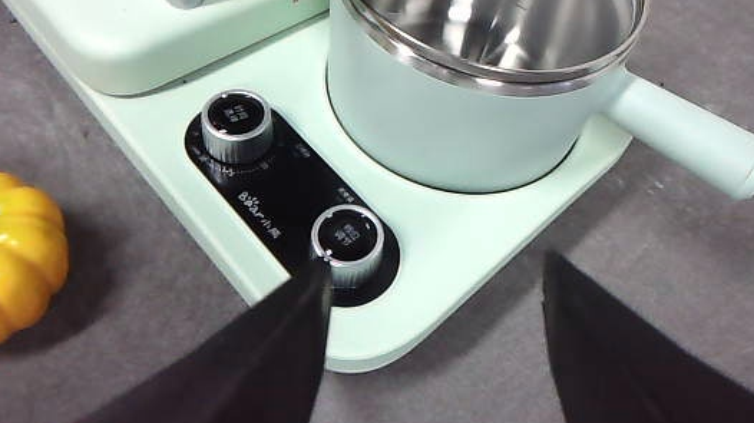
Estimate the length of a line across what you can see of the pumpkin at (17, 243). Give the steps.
True size ≈ 7.0 cm
Edge pixels: (17, 179), (17, 331)
Size in the image = 331 - 179 = 152 px
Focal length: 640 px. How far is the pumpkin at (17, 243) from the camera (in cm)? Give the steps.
Distance from the camera = focal length · true size / size in the image = 640 · 7.0 / 152 = 29.5 cm
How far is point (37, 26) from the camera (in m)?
0.346
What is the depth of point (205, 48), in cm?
34.7
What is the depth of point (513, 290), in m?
0.371
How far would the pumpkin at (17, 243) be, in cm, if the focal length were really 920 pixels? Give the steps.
Distance from the camera = focal length · true size / size in the image = 920 · 7.0 / 152 = 42.4 cm
